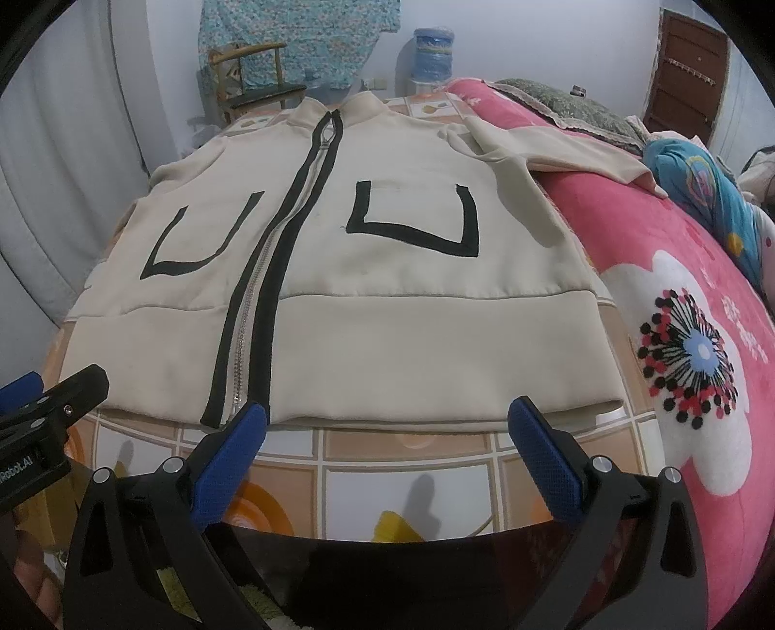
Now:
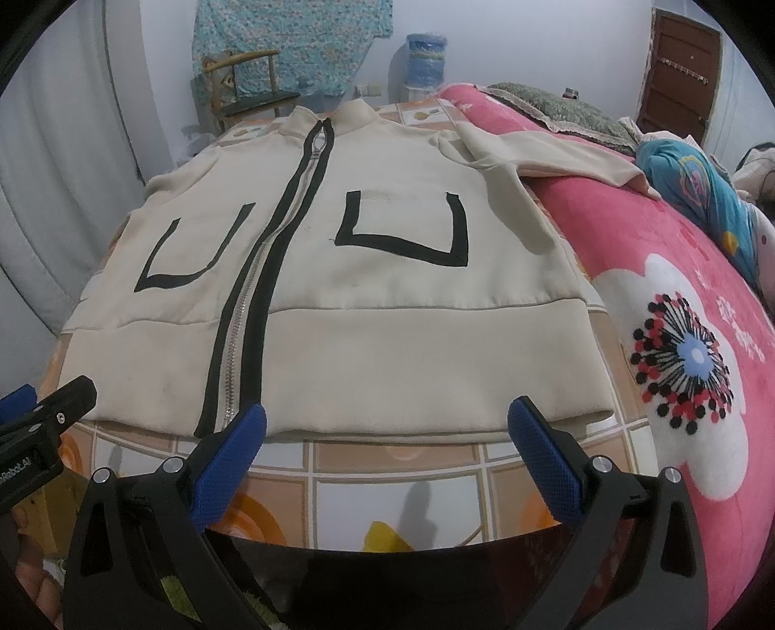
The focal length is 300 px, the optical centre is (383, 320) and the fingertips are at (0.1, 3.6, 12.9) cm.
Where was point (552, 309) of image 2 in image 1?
[563, 301]
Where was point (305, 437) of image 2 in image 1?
[315, 424]
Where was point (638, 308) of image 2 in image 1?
[646, 303]
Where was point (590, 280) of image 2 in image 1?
[598, 274]
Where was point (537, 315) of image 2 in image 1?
[547, 305]
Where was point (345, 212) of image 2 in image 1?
[355, 201]
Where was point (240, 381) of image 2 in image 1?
[249, 367]
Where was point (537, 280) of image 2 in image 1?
[547, 272]
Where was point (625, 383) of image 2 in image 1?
[633, 375]
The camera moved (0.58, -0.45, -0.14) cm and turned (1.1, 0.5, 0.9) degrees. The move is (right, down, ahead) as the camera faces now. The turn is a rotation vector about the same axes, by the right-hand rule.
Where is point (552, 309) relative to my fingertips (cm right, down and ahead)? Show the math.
In image 1: (563, 301)
Lens distortion: too large to triangulate
Estimated depth ≈ 19.2 cm
Right of the camera ≈ 12.3 cm
Down from the camera ≈ -0.8 cm
From the fingertips = (right, down, depth) − fingertips = (12.3, -0.8, 19.2) − (0.1, 3.6, 12.9) = (12.2, -4.4, 6.3) cm
Between the fingers? no
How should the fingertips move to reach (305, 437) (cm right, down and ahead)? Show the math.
In image 1: (315, 424)
Lens distortion: small
With the camera's turn undone = (315, 424) rotated by (-1.1, -0.5, -0.9) degrees = (313, 432)
Parallax in x = 313 − 305 = 8 px, too small to triangulate
Estimated depth ≈ 16.2 cm
Right of the camera ≈ -4.6 cm
Down from the camera ≈ 6.9 cm
From the fingertips = (right, down, depth) − fingertips = (-4.6, 6.9, 16.2) − (0.1, 3.6, 12.9) = (-4.7, 3.3, 3.3) cm
Between the fingers? no
